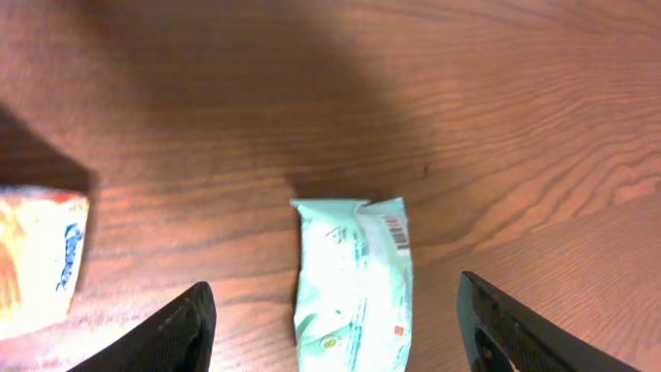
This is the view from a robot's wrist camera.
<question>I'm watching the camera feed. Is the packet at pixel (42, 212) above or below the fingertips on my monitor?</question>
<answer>Above.</answer>
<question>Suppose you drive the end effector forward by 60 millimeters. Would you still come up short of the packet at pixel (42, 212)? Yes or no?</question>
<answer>No.</answer>
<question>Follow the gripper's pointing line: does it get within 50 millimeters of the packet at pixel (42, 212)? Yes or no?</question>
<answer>No.</answer>
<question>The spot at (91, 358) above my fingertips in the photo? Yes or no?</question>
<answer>No.</answer>
